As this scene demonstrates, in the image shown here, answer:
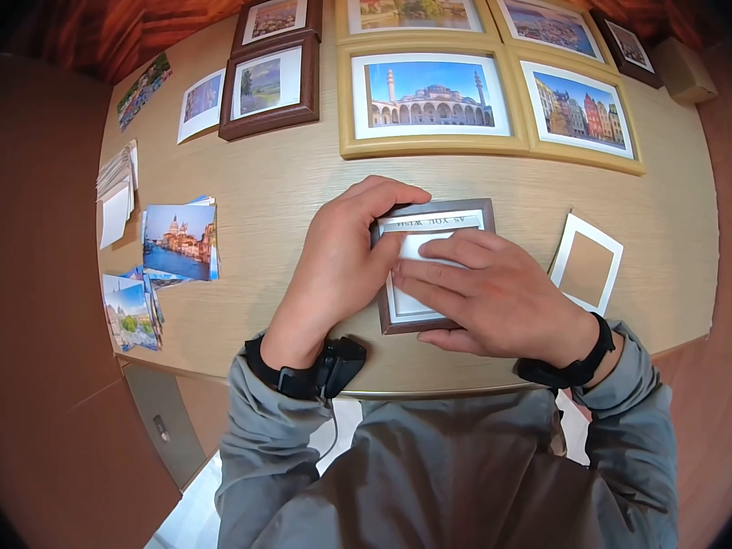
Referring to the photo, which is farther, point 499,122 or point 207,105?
point 207,105

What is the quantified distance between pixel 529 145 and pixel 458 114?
8.1cm

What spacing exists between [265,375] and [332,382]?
0.217ft

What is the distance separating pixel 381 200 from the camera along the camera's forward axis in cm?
21.4

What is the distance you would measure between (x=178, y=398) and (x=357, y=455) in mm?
562

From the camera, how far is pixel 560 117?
0.752 ft

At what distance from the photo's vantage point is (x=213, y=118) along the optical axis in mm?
269

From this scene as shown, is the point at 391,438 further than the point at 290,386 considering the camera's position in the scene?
Yes

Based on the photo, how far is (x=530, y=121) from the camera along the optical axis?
0.750ft

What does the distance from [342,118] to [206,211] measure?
19.6cm

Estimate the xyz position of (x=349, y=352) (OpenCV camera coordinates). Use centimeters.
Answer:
(-1.5, 7.2, 25.4)

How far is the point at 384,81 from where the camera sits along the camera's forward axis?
9.97 inches

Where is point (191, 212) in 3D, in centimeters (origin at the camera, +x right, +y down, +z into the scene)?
(-22.2, -8.0, 30.4)

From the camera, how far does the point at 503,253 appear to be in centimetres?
21.3

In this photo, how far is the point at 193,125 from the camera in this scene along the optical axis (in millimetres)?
283

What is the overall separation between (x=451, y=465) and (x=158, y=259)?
1.453ft

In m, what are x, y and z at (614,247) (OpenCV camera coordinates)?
(0.299, -0.035, 0.239)

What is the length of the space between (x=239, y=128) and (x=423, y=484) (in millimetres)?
419

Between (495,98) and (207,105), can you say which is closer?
(495,98)

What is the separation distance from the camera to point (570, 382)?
0.21m

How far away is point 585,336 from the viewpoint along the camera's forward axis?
191mm
